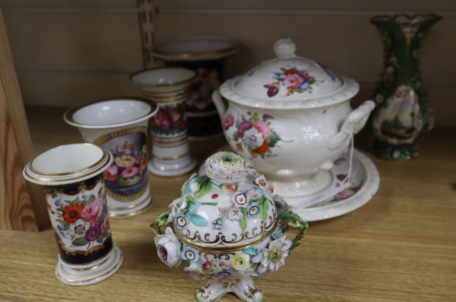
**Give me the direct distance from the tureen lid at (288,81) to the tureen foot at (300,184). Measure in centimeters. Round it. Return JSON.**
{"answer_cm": 12}

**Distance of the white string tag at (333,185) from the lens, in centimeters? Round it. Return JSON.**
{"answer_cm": 74}

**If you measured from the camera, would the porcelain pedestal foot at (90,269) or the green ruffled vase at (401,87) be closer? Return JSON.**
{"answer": "porcelain pedestal foot"}

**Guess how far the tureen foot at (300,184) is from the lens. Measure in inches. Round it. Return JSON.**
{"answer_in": 29}

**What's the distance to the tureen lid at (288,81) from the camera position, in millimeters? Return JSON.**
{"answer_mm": 679}

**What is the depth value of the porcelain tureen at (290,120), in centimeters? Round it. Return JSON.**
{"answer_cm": 68}

